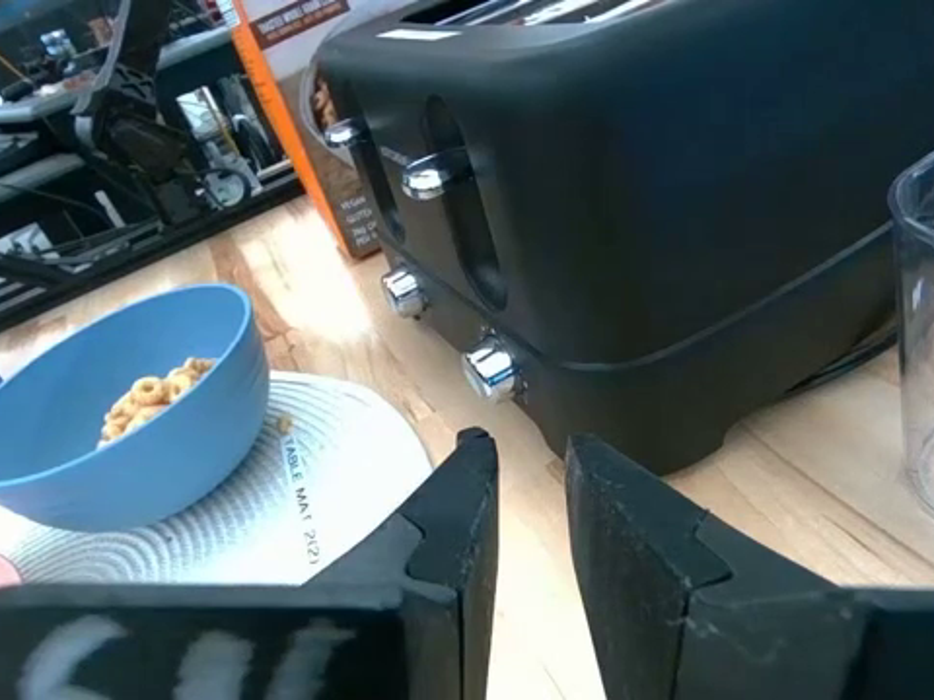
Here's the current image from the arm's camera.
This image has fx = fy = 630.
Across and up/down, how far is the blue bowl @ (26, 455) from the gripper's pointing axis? Left 0.235 metres and down 0.105 metres.
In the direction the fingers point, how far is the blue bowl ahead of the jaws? 0.183 metres.
